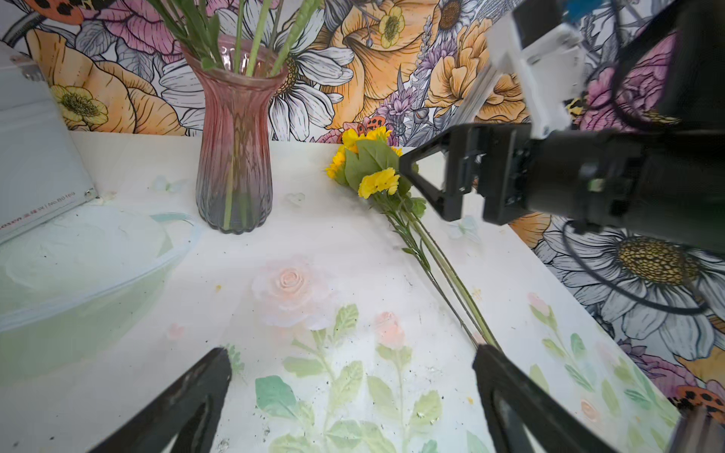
If the photo were rotated 180 degrees, would the yellow flower @ (381,181) be to the left or right of the vase?
1) right
2) left
2
Would taping a card over the right half of the image leave the vase mostly uncovered?
1) no
2) yes
2
After a horizontal flip of this photo, the yellow flower @ (381,181) would be on which side of the gripper: right or left?
1) left
2) right
1
Using a heat-style depth colormap where near is light and far is dark, would the vase or the yellow flower @ (381,181) be the darker patch? Select the vase or the yellow flower @ (381,181).
1) the vase
2) the yellow flower
2
